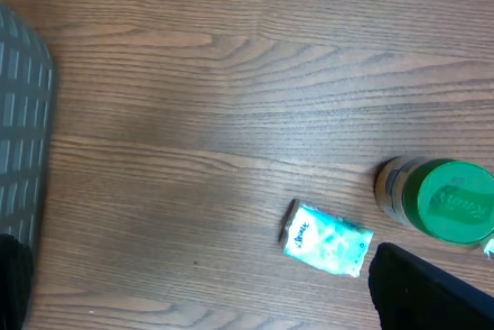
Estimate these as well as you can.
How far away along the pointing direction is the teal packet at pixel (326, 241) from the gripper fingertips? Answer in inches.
Around 7.5 in forward.
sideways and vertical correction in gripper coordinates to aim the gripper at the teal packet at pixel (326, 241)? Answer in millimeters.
Go 122 mm right and 174 mm down.
